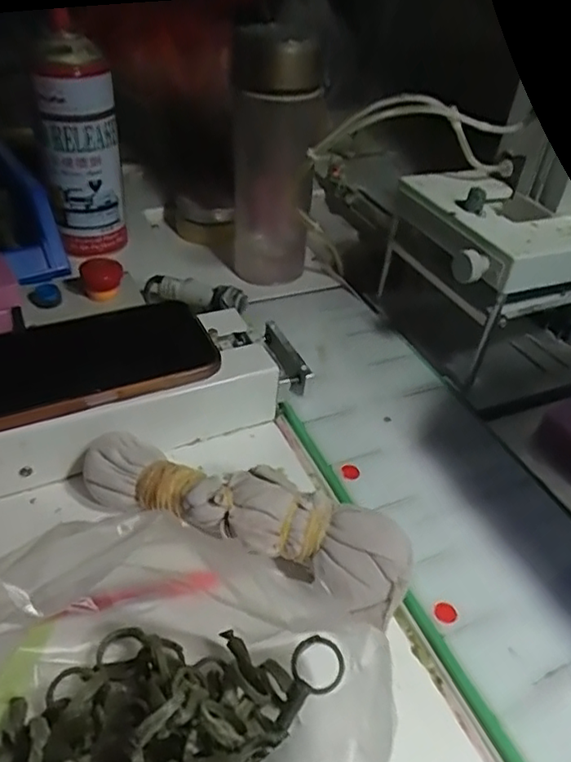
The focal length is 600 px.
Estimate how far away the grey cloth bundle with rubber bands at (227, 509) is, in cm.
30.9
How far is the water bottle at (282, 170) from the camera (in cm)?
49.2
